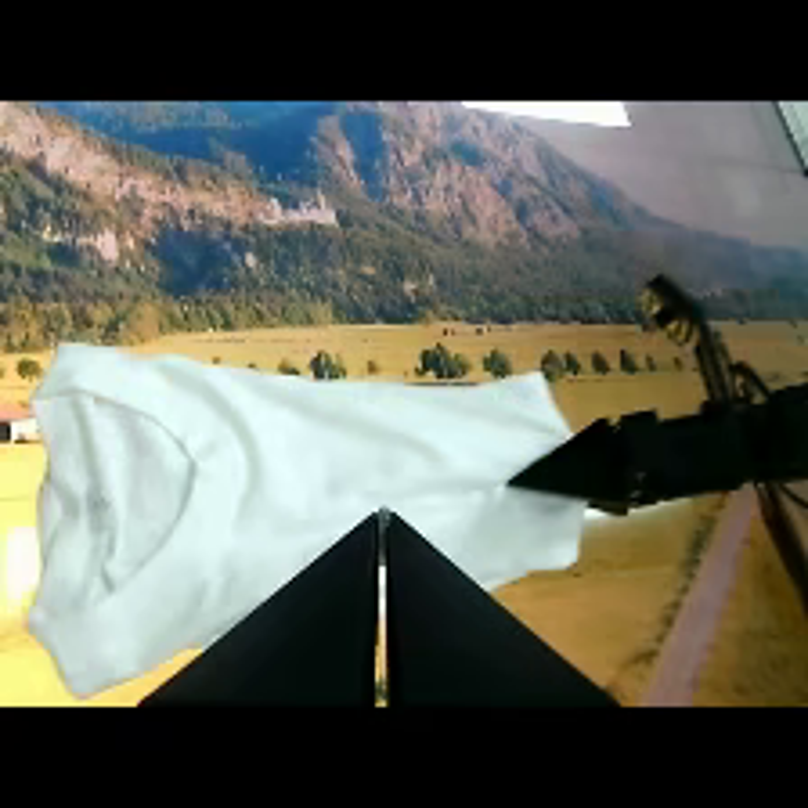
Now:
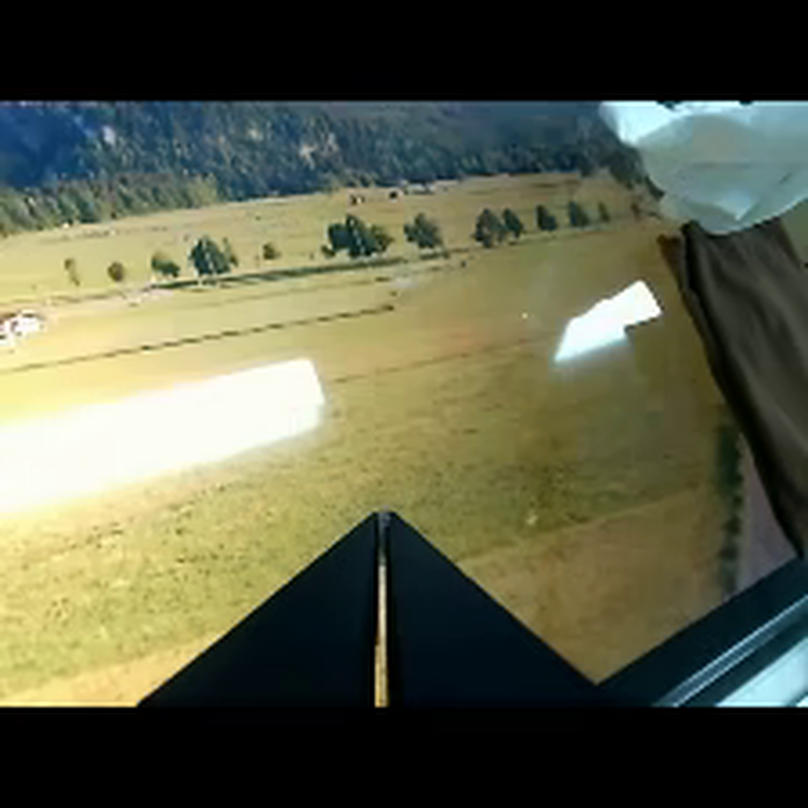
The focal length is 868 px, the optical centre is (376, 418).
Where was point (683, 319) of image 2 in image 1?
hidden
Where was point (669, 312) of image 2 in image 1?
hidden
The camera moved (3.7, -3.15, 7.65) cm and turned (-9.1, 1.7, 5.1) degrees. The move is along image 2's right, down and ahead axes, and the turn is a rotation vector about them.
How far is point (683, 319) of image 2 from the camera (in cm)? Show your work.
Same point in image 1: hidden, so can't triangulate
Depth ~ 73.8 cm
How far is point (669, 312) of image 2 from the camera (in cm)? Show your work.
Same point in image 1: hidden, so can't triangulate
Depth ~ 73.2 cm
